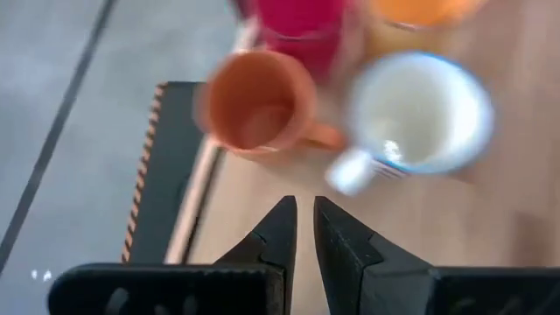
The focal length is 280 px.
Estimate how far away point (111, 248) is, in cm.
123.9
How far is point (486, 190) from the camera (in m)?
0.30
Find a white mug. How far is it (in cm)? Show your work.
Position in the image: (421, 118)
Edge pixels: (388, 56), (417, 174)
Size in the image = √((417 − 388)² + (174 − 56)²) = 122 px
Physical size ≈ 8.3 cm
Depth = focal length × physical size / size in the image = 280 × 8.3 / 122 = 19.0 cm
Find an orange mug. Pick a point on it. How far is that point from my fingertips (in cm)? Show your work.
Where the fingertips would meet: at (308, 209), depth ≈ 11.0 cm
Orange mug: at (257, 105), depth ≈ 28.8 cm
Ahead = object depth − fingertip depth = 28.8 − 11.0 = 17.8 cm
Right of the fingertips ≈ -3.5 cm
Down from the fingertips ≈ -7.4 cm
Total distance = √(ahead² + right² + down²) = √(17.8² + (-3.5)² + (-7.4)²) = 19.6 cm
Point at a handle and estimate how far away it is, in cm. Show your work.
Position in the image: (351, 173)
Edge pixels: (337, 189), (367, 152)
Size in the image = √((367 − 337)² + (189 − 152)²) = 48 px
Physical size ≈ 3.4 cm
Depth = focal length × physical size / size in the image = 280 × 3.4 / 48 = 19.8 cm
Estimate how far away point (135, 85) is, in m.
1.42
